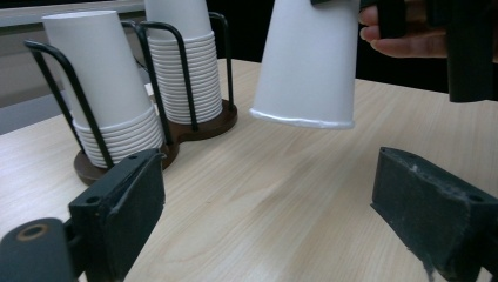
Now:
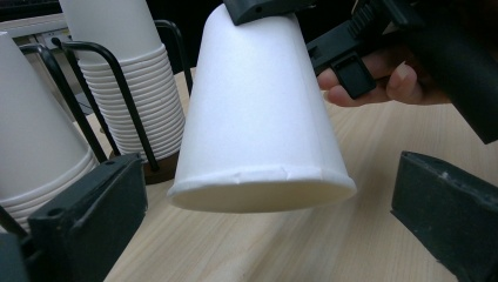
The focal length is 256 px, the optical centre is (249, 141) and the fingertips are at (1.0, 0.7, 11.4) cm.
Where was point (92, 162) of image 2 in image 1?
[154, 114]
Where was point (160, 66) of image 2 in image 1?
[208, 48]
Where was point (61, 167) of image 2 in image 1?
[134, 113]
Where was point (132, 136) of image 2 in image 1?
[182, 101]
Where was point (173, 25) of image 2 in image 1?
[222, 16]
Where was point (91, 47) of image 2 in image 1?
[163, 26]
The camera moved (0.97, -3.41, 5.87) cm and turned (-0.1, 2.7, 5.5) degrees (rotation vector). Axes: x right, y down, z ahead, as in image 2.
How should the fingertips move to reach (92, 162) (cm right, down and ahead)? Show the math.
In image 1: (154, 114)
Lens distortion: small
Without the rotation = (154, 114) rotated by (0.1, -2.7, -5.5) degrees = (138, 123)
Parallax in x = 138 - 92 = 46 px
Pixels from centre = 138 - 249 = -111 px
Depth = (focal length * move right - pixels from centre * move ahead) / parallax = (256 * 0.97 - (-111) * 5.87) / 46 = (248.32 - (-651.57)) / 46 = 899.89 / 46 = 19.6 cm
Right of the camera ~ -12.2 cm
Down from the camera ~ 1.7 cm
Offset = (right, down, depth) - fingertips = (-12.2, 1.7, 19.6) - (1.0, 0.7, 11.4) = (-13.2, 1.0, 8.2) cm
Between the fingers? no
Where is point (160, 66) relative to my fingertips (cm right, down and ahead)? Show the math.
In image 1: (208, 48)
Lens distortion: small
Without the rotation = (208, 48) rotated by (0.1, -2.7, -5.5) degrees = (187, 52)
Parallax in x = 187 - 160 = 27 px
Pixels from centre = 187 - 249 = -62 px
Depth = (focal length * move right - pixels from centre * move ahead) / parallax = (256 * 0.97 - (-62) * 5.87) / 27 = (248.32 - (-363.94)) / 27 = 612.26 / 27 = 22.7 cm
Right of the camera = (x - centre x) * depth / focal length = (160 - 249) * 22.7 / 256 = -7.9 cm
Down from the camera = (y - centre y) * depth / focal length = (66 - 141) * 22.7 / 256 = -6.7 cm
Offset = (right, down, depth) - fingertips = (-7.9, -6.7, 22.7) - (1.0, 0.7, 11.4) = (-8.9, -7.4, 11.3) cm
Between the fingers? no
